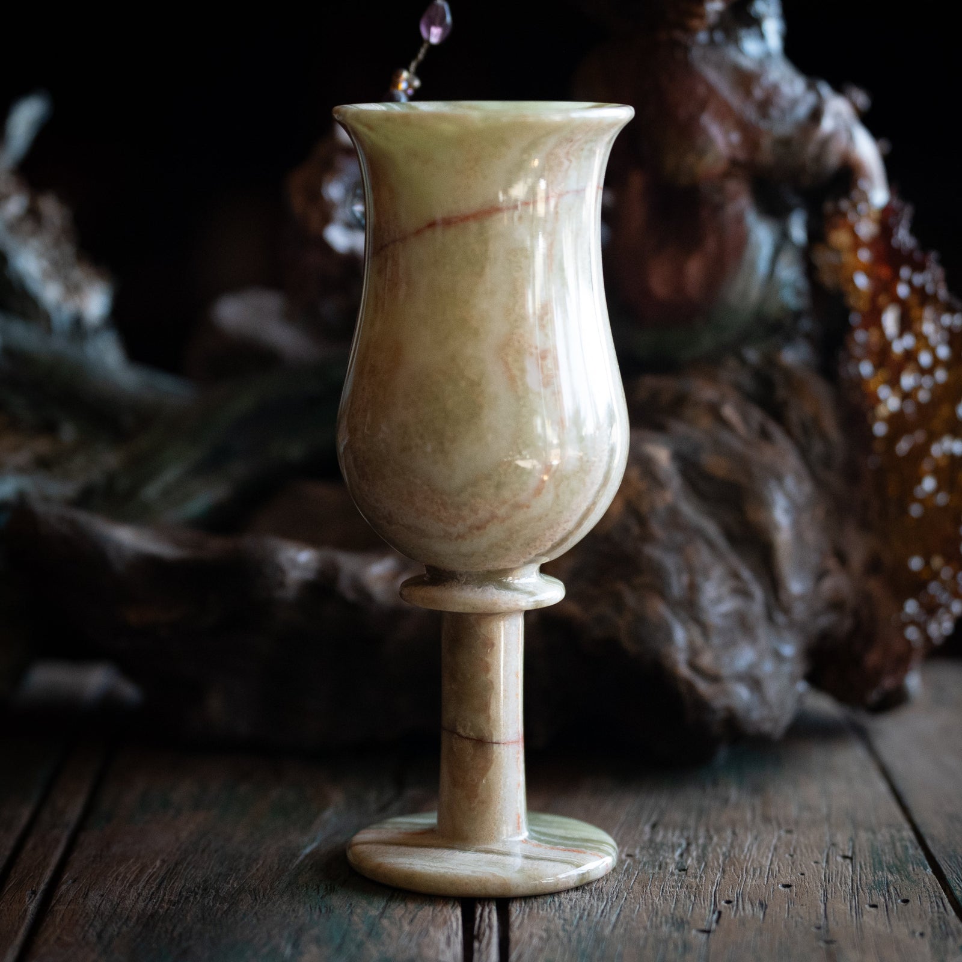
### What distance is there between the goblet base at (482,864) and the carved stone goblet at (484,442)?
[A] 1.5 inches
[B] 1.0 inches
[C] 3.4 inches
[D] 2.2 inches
[C]

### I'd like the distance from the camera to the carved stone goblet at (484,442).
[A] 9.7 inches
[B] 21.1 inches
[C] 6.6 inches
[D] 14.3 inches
[D]

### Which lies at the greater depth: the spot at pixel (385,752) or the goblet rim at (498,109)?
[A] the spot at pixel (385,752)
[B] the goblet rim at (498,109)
[A]

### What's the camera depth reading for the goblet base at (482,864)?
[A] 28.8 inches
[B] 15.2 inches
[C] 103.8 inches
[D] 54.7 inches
[B]

